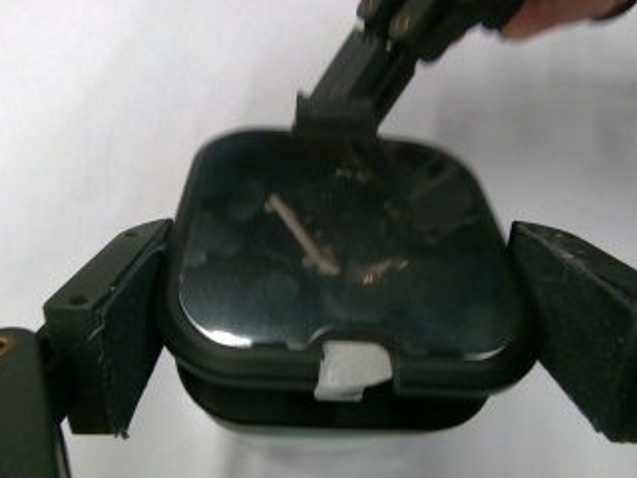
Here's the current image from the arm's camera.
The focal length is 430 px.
Tell me which of pixel (x=24, y=323) and pixel (x=397, y=391) is more distant from the lens.
=> pixel (x=24, y=323)
Which of pixel (x=409, y=78) or pixel (x=421, y=243) is the shorter distance from the camera?
=> pixel (x=421, y=243)
Can you see whether pixel (x=576, y=44) or pixel (x=219, y=409) is farther from the camera?
=> pixel (x=576, y=44)
How far does the camera sit from pixel (x=50, y=72) in cm? A rough figure will do.
=> 24 cm
